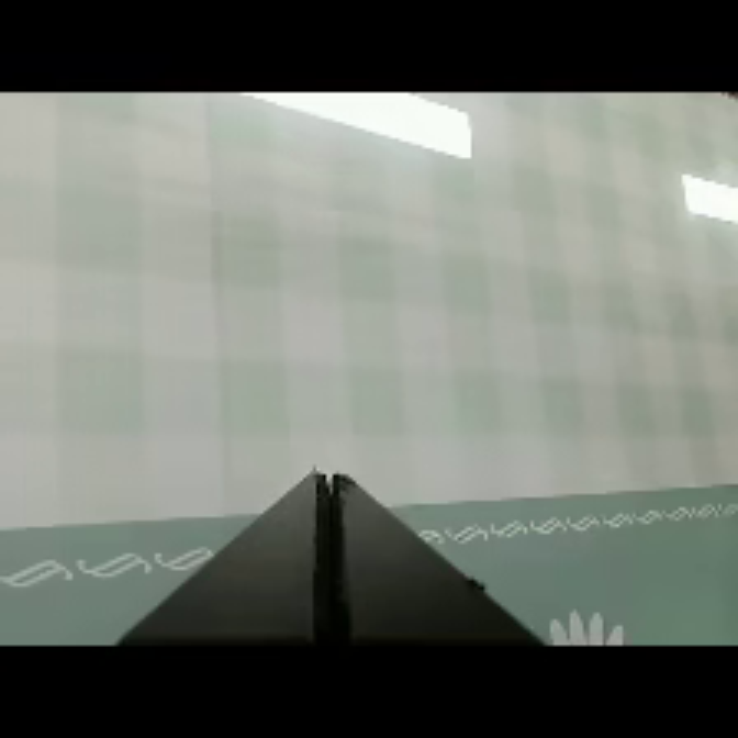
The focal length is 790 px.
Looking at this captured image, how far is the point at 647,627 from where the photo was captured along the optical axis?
1.724 feet

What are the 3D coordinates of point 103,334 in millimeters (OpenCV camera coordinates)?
(-110, -22, 362)

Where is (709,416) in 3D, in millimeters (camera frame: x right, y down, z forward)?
(286, 27, 618)

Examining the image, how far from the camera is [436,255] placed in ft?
1.609

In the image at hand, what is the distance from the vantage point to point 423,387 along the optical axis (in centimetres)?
46.2

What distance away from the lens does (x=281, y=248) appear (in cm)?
42.7

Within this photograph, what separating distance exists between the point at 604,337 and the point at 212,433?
0.314m

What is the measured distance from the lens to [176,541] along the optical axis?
0.361m

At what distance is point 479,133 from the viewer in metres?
0.537

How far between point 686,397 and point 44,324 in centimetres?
47.2

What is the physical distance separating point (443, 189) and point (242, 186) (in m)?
0.146

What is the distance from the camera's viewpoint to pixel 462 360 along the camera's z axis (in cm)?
48.4

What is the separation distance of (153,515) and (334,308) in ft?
0.502

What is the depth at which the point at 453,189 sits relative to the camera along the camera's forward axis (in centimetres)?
51.1

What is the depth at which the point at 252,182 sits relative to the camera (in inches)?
16.74

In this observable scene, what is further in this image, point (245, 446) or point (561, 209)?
point (561, 209)

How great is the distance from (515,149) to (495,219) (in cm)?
6.3

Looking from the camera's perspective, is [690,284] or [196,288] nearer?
[196,288]

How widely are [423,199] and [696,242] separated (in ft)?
0.975

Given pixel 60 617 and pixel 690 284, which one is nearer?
pixel 60 617

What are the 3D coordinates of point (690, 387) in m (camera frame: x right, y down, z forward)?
(0.268, 0.004, 0.612)
